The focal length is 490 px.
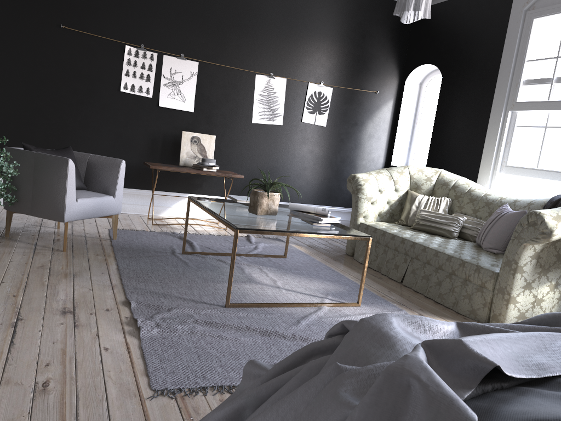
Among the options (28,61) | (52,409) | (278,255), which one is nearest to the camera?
(52,409)

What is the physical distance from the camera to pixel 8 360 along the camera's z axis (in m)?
2.23

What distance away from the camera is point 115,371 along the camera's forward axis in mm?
2275

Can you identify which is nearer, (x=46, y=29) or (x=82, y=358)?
(x=82, y=358)

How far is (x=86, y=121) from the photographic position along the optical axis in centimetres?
598

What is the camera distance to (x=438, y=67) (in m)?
6.90

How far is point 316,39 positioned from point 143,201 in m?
3.33

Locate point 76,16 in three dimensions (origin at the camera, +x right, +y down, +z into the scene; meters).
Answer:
(-2.40, -2.40, 5.72)

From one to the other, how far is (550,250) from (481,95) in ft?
10.3

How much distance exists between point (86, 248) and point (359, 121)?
4.65 metres

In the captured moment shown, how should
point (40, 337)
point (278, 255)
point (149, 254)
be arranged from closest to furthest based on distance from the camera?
point (40, 337)
point (149, 254)
point (278, 255)

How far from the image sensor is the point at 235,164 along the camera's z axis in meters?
6.83

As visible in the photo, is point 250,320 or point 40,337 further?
point 250,320

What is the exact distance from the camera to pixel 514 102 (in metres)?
5.55

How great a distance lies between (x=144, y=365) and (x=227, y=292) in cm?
101

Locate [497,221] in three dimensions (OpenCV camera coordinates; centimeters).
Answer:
(200, 1, 447)

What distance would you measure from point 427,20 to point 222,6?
305cm

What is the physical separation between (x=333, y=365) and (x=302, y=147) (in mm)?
6261

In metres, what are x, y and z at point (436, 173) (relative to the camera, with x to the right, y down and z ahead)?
(1.84, -0.55, 5.72)

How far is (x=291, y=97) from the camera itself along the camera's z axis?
6.97m

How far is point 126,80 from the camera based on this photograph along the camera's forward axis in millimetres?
6061

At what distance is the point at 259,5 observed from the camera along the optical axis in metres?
6.53

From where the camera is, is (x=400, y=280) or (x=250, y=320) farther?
(x=400, y=280)
